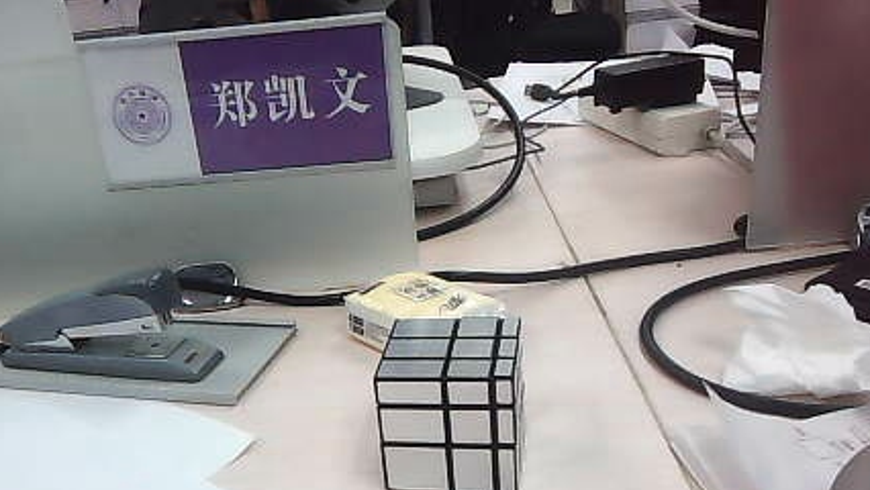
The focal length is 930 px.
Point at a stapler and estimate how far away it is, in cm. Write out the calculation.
Pixel: (107, 327)
Edge pixels: (110, 282), (110, 376)
Apparent span = 376 - 282 = 94 px
True span ≈ 5.4 cm
Depth = focal length · true span / apparent span = 930 · 5.4 / 94 = 53.4 cm
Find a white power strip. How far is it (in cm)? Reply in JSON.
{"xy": [674, 131], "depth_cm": 78.1}
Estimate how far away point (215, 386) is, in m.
0.51
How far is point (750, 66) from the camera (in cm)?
73.1
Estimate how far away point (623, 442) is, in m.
0.42
